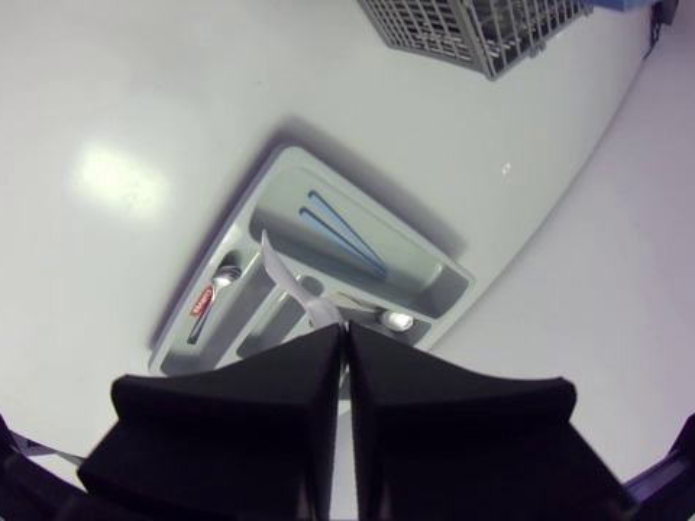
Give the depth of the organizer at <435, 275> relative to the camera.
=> 19.6 in
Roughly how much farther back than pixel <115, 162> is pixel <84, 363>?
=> 3.3 in
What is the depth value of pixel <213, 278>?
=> 11.6 in
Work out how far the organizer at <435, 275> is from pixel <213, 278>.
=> 13.1 in
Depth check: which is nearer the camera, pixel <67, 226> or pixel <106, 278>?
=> pixel <67, 226>
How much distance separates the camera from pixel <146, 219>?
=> 9.2 in
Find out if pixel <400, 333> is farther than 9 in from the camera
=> yes
